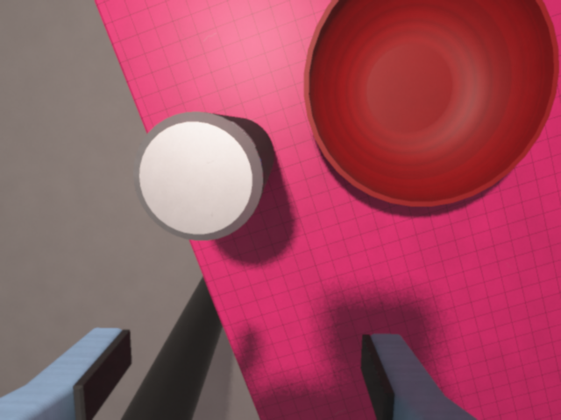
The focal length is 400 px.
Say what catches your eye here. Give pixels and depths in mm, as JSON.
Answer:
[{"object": "can", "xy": [202, 173], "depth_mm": 159}, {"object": "bowl", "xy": [429, 93], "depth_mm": 275}]

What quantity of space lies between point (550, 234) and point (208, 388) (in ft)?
3.814

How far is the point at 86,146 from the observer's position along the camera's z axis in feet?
3.578

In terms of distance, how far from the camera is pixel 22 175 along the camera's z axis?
1.111 metres

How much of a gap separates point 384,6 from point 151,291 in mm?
1088

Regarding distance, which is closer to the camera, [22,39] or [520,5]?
[520,5]

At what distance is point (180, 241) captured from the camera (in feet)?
3.743

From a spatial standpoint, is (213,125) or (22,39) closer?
(213,125)

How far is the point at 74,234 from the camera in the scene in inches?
45.01

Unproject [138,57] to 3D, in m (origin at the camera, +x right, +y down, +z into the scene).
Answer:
(-0.099, -0.106, 0.278)

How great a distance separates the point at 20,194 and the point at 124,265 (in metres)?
0.347

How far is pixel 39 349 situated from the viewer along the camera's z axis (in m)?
1.223

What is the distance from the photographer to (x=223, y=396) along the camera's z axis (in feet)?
4.079

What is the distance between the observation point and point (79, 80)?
1.055 m

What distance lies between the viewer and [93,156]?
1.096 metres

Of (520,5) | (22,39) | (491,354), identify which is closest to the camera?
(520,5)

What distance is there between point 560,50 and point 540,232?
0.418ft

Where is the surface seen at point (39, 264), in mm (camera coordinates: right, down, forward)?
(-702, 159, 1165)
